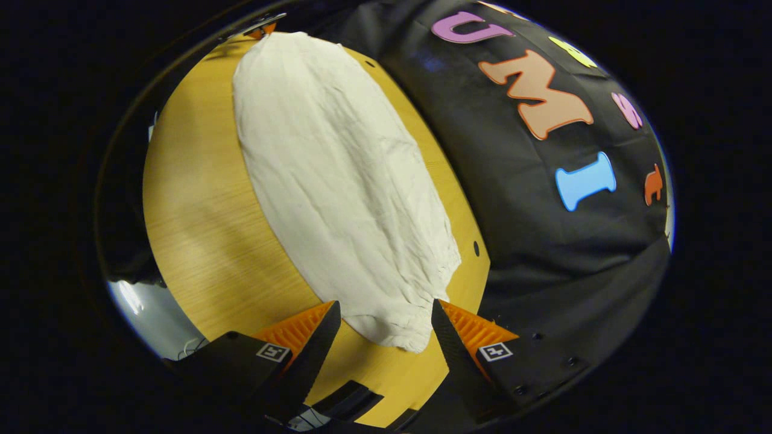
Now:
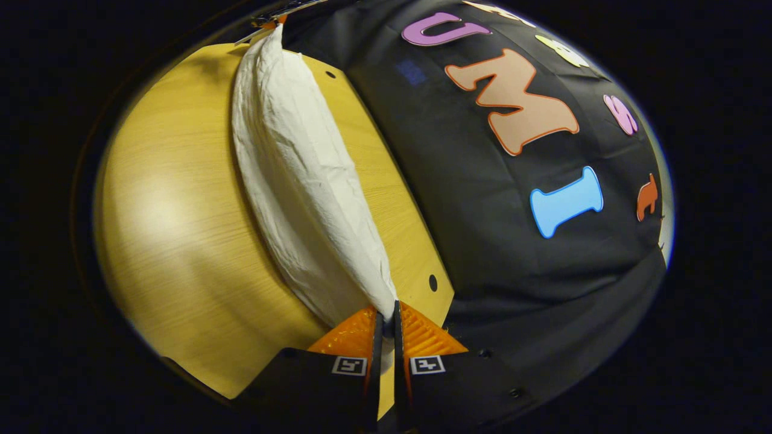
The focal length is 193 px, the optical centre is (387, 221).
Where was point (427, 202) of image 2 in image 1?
[469, 178]
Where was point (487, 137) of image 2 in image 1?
[518, 123]
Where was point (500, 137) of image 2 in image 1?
[529, 124]
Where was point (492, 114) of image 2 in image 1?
[521, 105]
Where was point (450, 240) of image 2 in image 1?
[489, 212]
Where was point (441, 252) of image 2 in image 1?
[480, 223]
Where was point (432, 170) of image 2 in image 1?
[472, 150]
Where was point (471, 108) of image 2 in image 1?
[503, 98]
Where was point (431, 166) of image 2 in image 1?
[472, 146]
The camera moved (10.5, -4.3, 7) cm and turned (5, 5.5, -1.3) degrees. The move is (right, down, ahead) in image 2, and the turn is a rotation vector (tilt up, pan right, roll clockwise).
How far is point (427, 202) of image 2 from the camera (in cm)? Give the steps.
Match in image 1: (469, 178)
Lens distortion: too large to triangulate
Depth by eye ≈ 58.5 cm
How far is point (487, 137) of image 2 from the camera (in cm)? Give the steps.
Match in image 1: (518, 123)
Lens distortion: too large to triangulate
Depth by eye ≈ 43.1 cm
